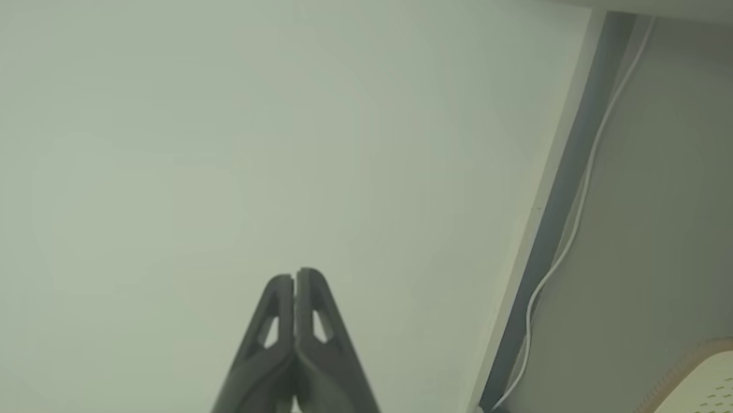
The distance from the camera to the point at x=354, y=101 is 65.5 cm.
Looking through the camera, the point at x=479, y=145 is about 73.5 cm away.
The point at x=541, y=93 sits 72.5 cm from the camera.
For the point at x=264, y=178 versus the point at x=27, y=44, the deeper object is the point at x=264, y=178.
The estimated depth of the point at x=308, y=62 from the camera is 61.5 cm.
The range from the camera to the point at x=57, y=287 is 65.4 cm.
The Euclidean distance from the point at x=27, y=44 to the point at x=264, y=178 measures 33.7 cm.
